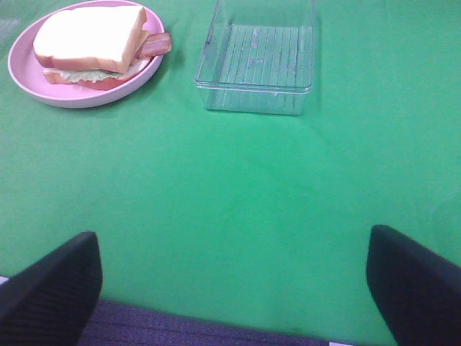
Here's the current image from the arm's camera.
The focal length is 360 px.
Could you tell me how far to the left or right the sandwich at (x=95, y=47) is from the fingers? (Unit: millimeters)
left: 154
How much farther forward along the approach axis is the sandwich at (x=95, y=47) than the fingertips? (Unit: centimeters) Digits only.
35.5
